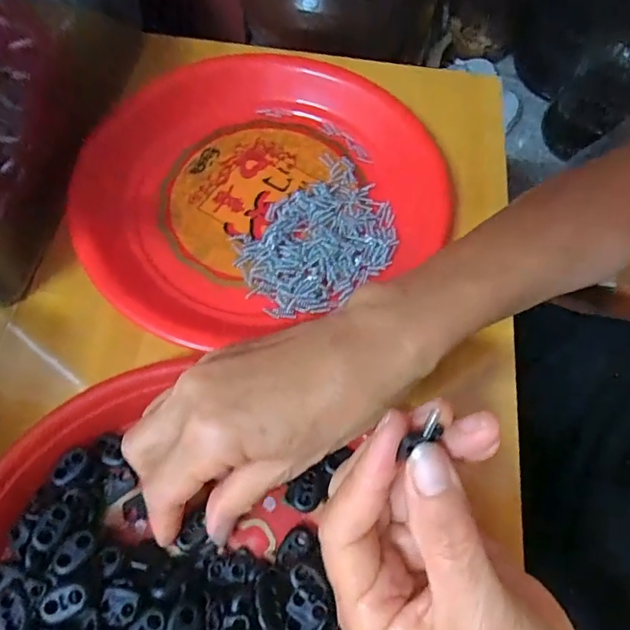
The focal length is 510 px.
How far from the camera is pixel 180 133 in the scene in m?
0.35

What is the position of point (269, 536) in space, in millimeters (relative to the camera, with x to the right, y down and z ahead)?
(-22, 110, 252)

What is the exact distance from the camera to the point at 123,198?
1.068 feet

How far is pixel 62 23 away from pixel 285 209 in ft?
0.62

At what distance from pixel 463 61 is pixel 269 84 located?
2.378 ft

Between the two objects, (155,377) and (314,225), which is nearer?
(155,377)

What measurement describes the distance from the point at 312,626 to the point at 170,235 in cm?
23.2

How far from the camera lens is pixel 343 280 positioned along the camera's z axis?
0.31m

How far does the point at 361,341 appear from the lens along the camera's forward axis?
8.25 inches

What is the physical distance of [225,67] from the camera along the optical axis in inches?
14.51

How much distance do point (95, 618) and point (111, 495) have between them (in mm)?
55

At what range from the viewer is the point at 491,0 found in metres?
0.87

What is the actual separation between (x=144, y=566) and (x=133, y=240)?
185mm

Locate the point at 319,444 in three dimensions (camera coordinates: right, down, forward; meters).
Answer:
(0.002, 0.053, 0.208)

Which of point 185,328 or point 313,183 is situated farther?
point 313,183

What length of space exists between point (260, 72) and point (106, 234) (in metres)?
0.17

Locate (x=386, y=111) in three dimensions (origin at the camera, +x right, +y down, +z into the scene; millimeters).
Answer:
(51, -144, 360)

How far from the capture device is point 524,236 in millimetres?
247

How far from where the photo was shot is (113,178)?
0.33 m

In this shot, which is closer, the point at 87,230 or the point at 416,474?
the point at 416,474

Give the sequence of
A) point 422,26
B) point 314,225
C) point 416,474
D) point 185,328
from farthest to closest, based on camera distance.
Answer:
point 422,26 > point 314,225 > point 185,328 > point 416,474

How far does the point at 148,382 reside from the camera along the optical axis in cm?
26.2

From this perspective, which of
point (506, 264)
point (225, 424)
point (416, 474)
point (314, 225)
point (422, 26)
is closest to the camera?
point (416, 474)
